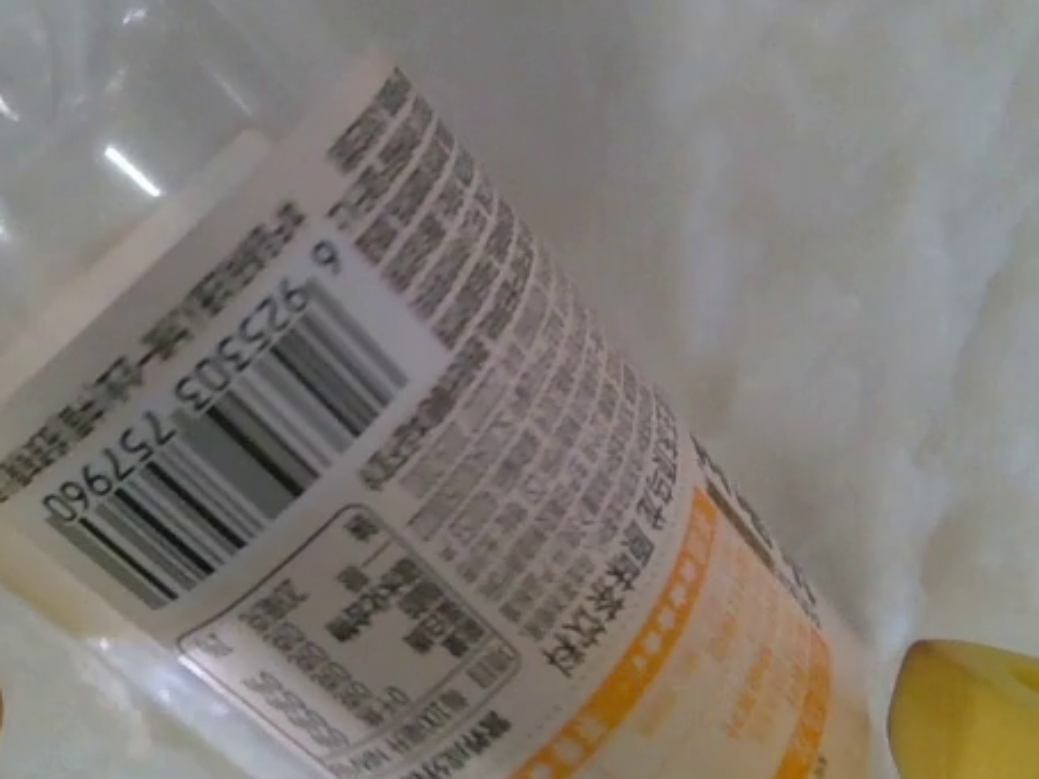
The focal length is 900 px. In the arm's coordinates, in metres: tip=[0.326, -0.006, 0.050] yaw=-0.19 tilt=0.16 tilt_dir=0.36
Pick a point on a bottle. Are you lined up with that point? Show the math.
Bottle: pixel (526, 677)
Spot straight below the gripper: (444, 680)
Offset right in the picture ≈ 0.003 m
Offset up in the picture ≈ 0.017 m
Picture right, in the arm's axes = (cos(yaw), sin(yaw)) = (cos(-0.19), sin(-0.19)) = (0.982, -0.189)
Picture up, in the arm's axes = (-sin(yaw), cos(yaw)) = (0.189, 0.982)
Move = offset right × picture right + offset up × picture up = 0.003 × (0.982, -0.189) + 0.017 × (0.189, 0.982) = (0.006, 0.016) m
Target = tip + move = (0.326, -0.006) + (0.006, 0.016) = (0.332, 0.010) m
Length of the move = √(0.006² + 0.016²) = 0.017 m
Lined up (within 0.02 m)? 0.017 < 0.02, so yes
